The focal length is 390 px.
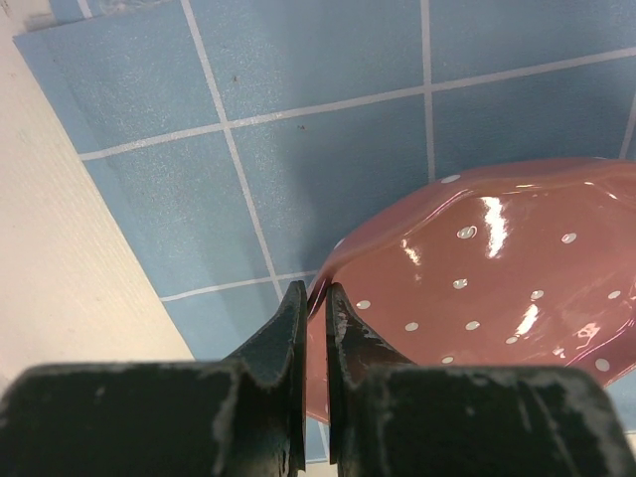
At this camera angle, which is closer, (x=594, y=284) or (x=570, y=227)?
(x=570, y=227)

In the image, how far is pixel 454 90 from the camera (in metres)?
0.151

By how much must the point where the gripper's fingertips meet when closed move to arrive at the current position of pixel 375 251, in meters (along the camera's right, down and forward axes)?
(0.023, -0.014, 0.004)

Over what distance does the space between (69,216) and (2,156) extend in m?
0.035

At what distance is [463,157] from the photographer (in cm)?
16.7

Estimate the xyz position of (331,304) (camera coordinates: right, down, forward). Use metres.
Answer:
(0.002, 0.020, 0.116)

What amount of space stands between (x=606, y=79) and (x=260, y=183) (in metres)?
0.145

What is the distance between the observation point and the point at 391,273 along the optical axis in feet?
0.528

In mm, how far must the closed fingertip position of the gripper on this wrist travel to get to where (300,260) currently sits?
50

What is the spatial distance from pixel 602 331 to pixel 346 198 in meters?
0.150

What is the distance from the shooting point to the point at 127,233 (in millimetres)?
188

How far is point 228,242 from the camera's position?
0.191 m

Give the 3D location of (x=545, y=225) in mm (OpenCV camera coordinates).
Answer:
(88, -5, 153)

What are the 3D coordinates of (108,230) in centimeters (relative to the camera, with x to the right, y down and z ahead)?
(-10.5, -0.4, 18.7)

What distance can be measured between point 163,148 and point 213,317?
10.0 cm

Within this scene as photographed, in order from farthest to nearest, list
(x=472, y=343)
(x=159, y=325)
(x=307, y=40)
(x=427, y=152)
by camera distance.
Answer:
1. (x=159, y=325)
2. (x=472, y=343)
3. (x=427, y=152)
4. (x=307, y=40)

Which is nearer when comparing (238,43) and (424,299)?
(238,43)

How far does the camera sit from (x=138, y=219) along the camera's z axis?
18.3cm

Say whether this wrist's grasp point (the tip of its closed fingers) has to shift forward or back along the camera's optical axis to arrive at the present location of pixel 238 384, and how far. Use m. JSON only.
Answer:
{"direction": "back", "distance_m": 0.112}

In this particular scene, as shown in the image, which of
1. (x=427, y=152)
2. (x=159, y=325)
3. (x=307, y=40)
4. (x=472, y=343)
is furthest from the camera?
(x=159, y=325)

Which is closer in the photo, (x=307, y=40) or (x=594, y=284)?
(x=307, y=40)

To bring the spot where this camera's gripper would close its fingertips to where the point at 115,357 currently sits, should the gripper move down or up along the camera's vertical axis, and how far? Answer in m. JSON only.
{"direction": "down", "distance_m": 0.056}

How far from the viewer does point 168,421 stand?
0.031 m

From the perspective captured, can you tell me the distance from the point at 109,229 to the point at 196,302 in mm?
58

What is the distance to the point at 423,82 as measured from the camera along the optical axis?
150mm

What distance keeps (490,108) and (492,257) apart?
0.199ft

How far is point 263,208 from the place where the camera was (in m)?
0.180
